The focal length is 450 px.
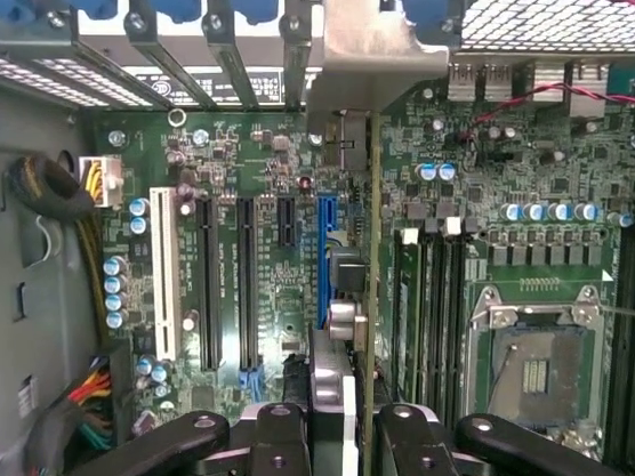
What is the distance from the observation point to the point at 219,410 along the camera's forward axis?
0.786 feet

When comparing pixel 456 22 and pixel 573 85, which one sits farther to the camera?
pixel 573 85

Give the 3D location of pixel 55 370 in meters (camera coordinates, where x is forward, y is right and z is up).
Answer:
(0.194, -0.116, -0.059)

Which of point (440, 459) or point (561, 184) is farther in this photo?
point (561, 184)

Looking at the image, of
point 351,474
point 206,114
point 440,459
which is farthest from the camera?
point 206,114

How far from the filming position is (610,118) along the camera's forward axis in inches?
9.29

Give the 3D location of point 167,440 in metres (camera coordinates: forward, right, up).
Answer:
(0.091, -0.031, -0.041)

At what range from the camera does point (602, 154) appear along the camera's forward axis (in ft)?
0.780

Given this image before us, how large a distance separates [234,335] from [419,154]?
0.134 m

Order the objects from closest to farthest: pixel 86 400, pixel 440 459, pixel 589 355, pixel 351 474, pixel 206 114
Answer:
pixel 440 459
pixel 351 474
pixel 86 400
pixel 206 114
pixel 589 355

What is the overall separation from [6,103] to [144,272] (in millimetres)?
99

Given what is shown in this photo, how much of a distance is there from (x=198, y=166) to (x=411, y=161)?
4.29 inches

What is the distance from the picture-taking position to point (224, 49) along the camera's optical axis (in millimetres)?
125

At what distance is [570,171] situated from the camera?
238 millimetres

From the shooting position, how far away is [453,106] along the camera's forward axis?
0.229 m

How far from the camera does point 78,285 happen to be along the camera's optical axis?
214 millimetres

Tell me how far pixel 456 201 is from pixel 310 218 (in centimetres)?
7.7

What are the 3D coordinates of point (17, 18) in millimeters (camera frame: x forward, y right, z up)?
(109, -75, 55)

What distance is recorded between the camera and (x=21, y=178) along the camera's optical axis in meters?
0.160

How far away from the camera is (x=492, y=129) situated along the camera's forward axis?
22.1cm

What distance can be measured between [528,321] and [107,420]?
22.1cm

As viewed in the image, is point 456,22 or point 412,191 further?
point 412,191

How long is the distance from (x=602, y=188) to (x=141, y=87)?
0.233 metres
